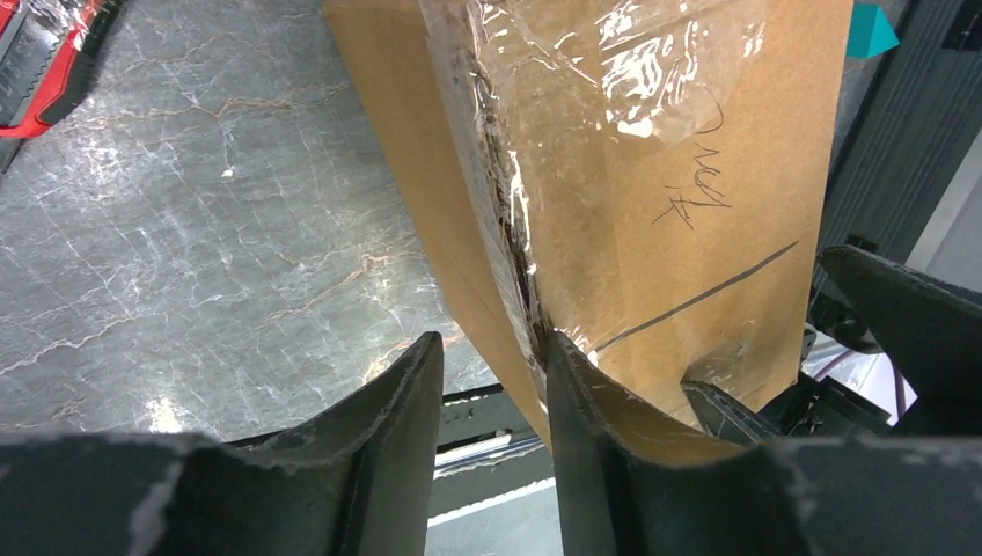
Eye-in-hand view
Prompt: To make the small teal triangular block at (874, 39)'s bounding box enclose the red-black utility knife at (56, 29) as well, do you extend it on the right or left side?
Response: left

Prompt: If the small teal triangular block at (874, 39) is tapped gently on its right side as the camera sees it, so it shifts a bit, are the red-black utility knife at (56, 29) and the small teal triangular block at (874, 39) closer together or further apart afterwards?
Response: closer together

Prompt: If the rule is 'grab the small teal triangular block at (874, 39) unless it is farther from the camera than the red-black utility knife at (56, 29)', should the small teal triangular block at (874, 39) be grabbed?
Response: no

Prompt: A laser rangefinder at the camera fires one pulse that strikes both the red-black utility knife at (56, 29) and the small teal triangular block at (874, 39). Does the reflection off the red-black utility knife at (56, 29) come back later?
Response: no

